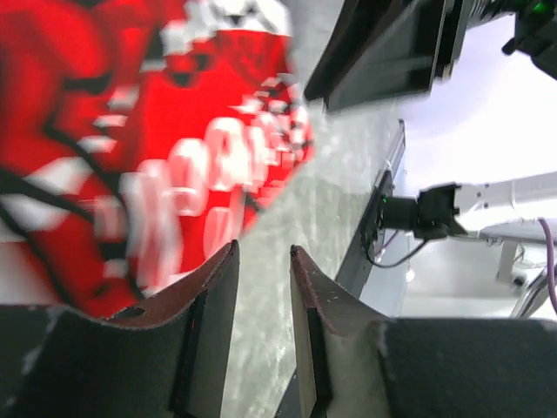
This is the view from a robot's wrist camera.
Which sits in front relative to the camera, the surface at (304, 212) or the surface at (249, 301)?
surface at (249, 301)
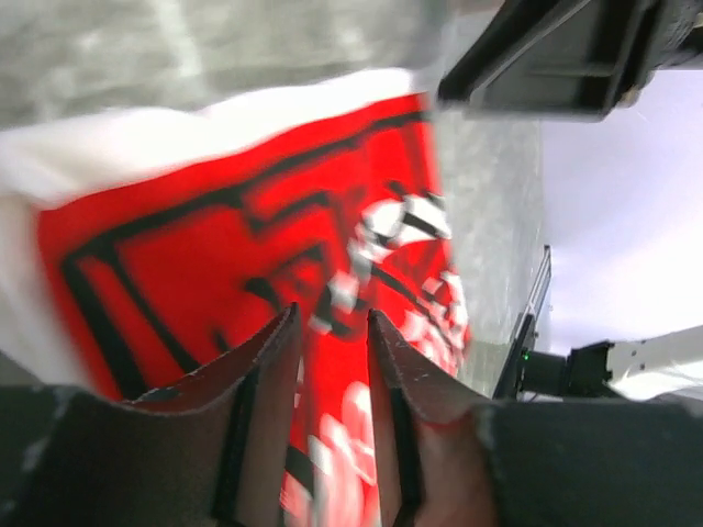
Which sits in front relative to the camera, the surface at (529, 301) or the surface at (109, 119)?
surface at (109, 119)
